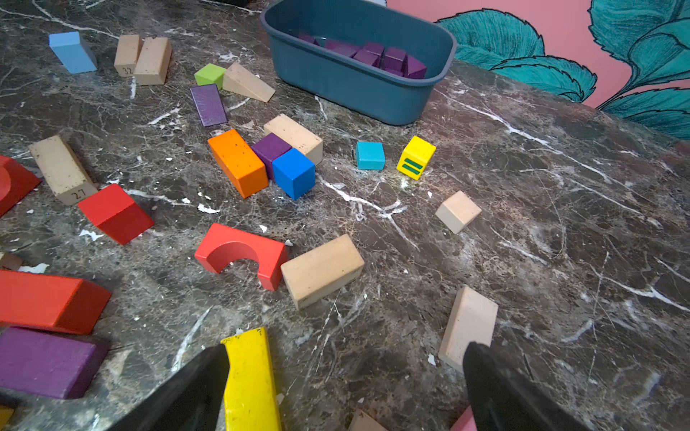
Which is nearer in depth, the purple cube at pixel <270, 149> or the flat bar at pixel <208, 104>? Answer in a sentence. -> Looking at the purple cube at pixel <270, 149> and the flat bar at pixel <208, 104>, the camera sits closer to the purple cube.
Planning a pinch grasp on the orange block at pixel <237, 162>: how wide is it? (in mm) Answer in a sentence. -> The estimated width of the orange block at pixel <237, 162> is 33 mm.
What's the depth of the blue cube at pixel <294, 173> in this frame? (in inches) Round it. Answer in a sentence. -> The camera sees the blue cube at pixel <294, 173> at a depth of 9 in.
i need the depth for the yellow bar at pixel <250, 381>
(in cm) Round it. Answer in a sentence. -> The distance between the lens and the yellow bar at pixel <250, 381> is 16 cm.
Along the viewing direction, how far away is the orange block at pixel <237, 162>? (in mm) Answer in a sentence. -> From the viewpoint of this photo, the orange block at pixel <237, 162> is 230 mm away.
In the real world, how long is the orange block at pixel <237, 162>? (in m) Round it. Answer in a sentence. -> Measured along its longest side, the orange block at pixel <237, 162> is about 0.07 m.
